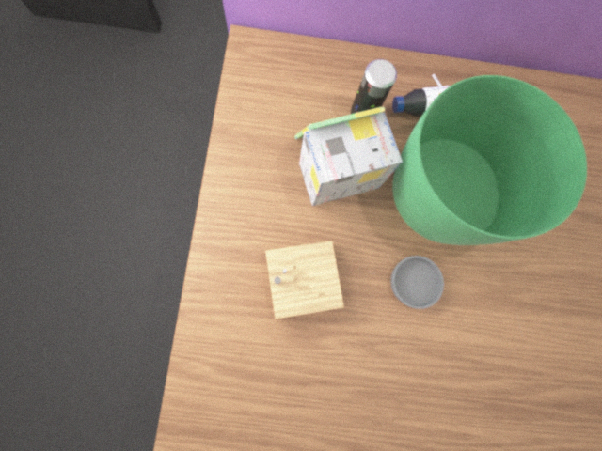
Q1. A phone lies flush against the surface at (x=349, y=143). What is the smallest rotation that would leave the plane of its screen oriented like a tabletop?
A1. ~0°

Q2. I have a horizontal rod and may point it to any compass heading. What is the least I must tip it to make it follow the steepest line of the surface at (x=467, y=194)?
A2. ~0°

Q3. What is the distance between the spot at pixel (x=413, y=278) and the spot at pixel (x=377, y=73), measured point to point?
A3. ~36.1cm

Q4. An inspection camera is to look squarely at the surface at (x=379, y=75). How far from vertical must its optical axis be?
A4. ~0°

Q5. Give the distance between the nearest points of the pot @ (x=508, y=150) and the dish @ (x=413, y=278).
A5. ~3.5cm

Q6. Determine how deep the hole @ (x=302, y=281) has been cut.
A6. ~0.5cm

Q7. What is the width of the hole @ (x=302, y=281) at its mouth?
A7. ~2.9cm

